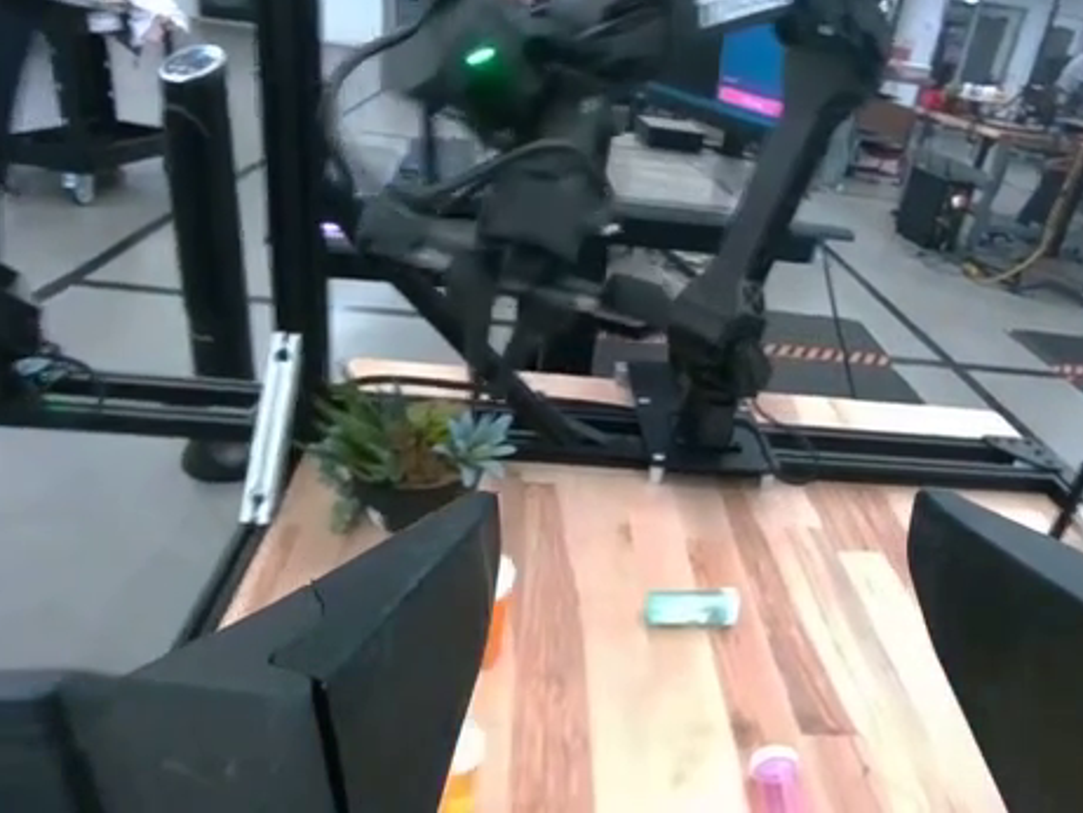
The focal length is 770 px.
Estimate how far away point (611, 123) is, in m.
0.470
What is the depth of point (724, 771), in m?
0.441
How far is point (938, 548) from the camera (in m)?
0.098
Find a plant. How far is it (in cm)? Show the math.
Location: (398, 440)
Endpoints: (320, 464), (474, 413)
Apparent size = sqrt((474 - 320)^2 + (464 - 413)^2) = 162 px
Physical size: about 11.4 cm
Depth = focal length * physical size / apparent size = 770 * 11.4 / 162 = 54.2 cm
